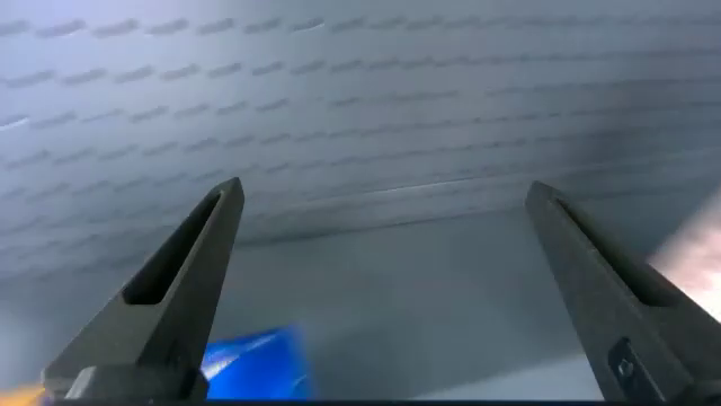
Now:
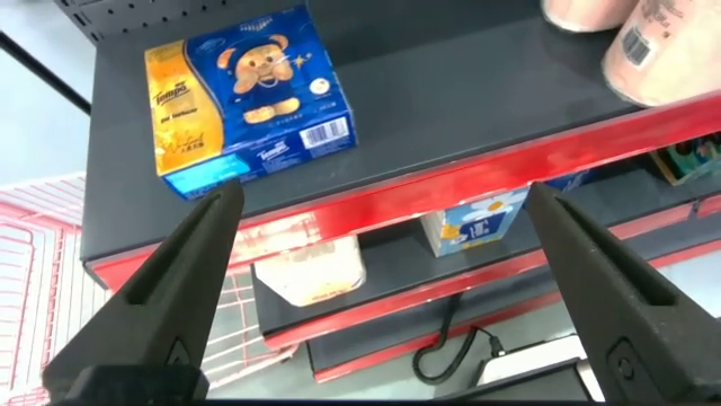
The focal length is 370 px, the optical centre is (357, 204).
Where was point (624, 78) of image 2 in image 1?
out of view
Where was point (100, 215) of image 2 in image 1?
out of view
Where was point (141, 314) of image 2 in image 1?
on the gripper
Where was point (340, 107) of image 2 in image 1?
out of view
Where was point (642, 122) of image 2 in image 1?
out of view
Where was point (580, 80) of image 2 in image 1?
out of view
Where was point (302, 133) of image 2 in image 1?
out of view
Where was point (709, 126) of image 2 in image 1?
out of view
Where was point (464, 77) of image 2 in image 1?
out of view
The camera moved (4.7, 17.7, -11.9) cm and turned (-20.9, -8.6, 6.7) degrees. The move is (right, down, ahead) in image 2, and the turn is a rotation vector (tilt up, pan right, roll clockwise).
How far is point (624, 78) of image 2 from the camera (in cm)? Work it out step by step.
Match in image 1: out of view, so can't triangulate
Estimated depth ≈ 31.4 cm
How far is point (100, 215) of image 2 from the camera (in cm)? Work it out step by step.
Match in image 1: out of view, so can't triangulate
Estimated depth ≈ 32.8 cm
